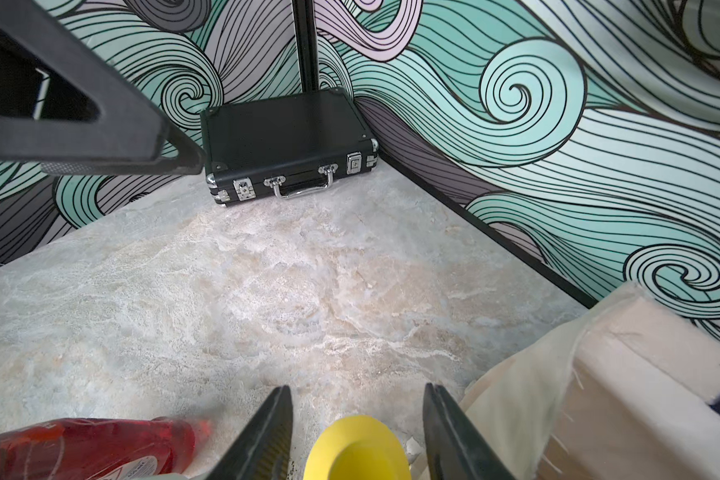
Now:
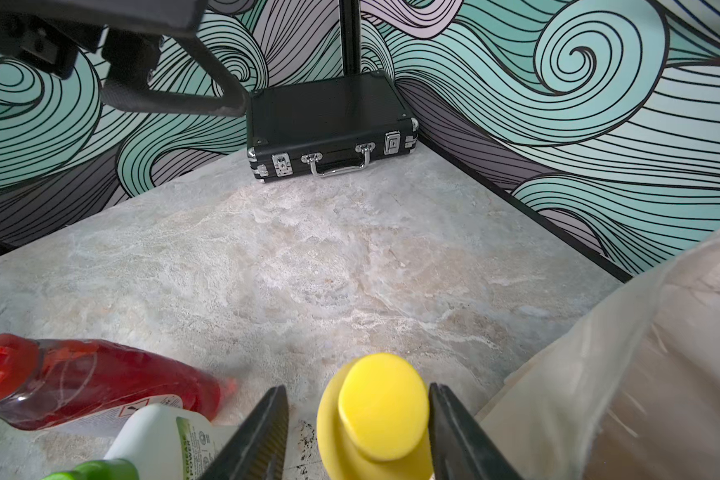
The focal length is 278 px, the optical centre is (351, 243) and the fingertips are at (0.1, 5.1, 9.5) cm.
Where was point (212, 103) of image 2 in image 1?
[167, 164]
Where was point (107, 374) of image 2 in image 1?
[77, 456]
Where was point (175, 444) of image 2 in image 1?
out of view
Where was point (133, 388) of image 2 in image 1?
[105, 462]
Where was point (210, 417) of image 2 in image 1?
[186, 465]
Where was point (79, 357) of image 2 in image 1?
[43, 445]
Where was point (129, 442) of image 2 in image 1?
out of view
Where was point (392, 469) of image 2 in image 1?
out of view
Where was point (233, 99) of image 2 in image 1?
[188, 159]
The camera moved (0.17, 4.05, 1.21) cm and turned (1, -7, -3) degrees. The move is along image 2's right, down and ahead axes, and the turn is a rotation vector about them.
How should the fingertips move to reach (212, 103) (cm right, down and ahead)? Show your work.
In image 1: (167, 164)
Lens distortion: small, but non-square pixels can throw off triangulation
Estimated depth ≈ 17.3 cm
Right of the camera ≈ -8.7 cm
Down from the camera ≈ -8.1 cm
Offset = (right, down, depth) - fingertips = (-8.7, -8.1, 17.3) - (0.1, 5.1, 9.5) = (-8.8, -13.2, 7.8) cm
If I closed now, would that point be between the fingertips? no
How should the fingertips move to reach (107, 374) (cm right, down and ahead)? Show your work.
In image 1: (77, 456)
Lens distortion: small, but non-square pixels can throw off triangulation
Estimated depth ≈ 18.0 cm
Right of the camera ≈ -15.9 cm
Down from the camera ≈ 7.9 cm
Offset = (right, down, depth) - fingertips = (-15.9, 7.9, 18.0) - (0.1, 5.1, 9.5) = (-16.0, 2.8, 8.5) cm
If I closed now, would that point be between the fingertips? no
